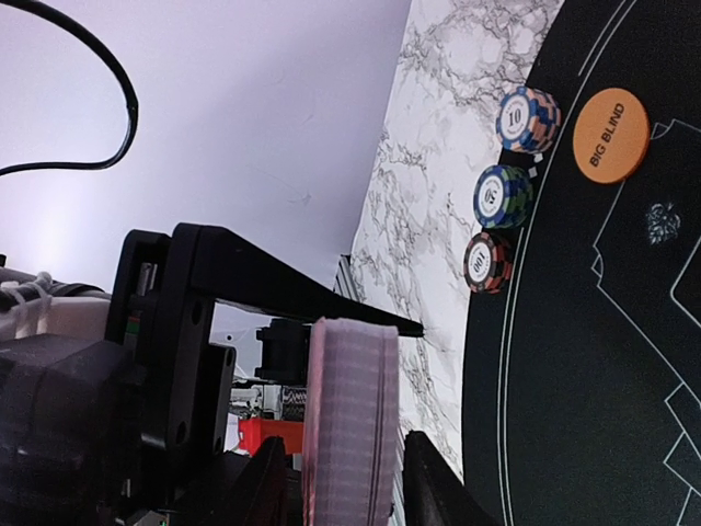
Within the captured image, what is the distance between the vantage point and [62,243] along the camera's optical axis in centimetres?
63.6

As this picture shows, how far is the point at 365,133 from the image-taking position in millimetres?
580

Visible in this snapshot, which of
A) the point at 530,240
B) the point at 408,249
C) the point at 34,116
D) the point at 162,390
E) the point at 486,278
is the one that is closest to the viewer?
the point at 162,390

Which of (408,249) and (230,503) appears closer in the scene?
(230,503)

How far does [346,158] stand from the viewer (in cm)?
60.4

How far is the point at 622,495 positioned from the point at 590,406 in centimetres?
4.8

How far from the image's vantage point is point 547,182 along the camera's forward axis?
195mm

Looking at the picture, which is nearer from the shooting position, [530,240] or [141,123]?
[530,240]

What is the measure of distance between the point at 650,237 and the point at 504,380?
0.128 m

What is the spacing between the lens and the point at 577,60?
0.165 meters

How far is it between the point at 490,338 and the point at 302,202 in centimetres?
46.4

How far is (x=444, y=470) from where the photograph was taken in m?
0.071

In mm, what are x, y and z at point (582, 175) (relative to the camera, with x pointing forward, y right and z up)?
(167, 126, 44)

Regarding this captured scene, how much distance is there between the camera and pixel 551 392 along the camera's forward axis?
0.173m

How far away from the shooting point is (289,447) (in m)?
0.767

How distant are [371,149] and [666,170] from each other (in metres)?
0.510

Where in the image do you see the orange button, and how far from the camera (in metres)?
[610, 135], 0.144 metres

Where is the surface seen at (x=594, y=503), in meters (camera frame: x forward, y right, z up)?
(0.125, 0.120, -0.115)
